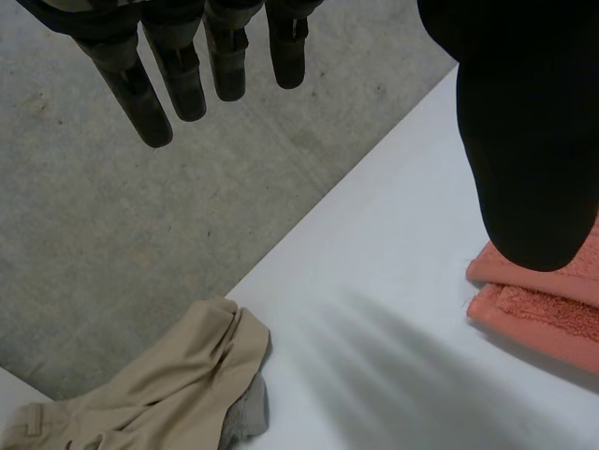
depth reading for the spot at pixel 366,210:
51cm
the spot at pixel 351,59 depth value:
68cm
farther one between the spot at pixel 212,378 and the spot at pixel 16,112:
The spot at pixel 16,112
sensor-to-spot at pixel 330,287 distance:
42cm
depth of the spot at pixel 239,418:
31cm
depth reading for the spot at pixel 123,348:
61cm
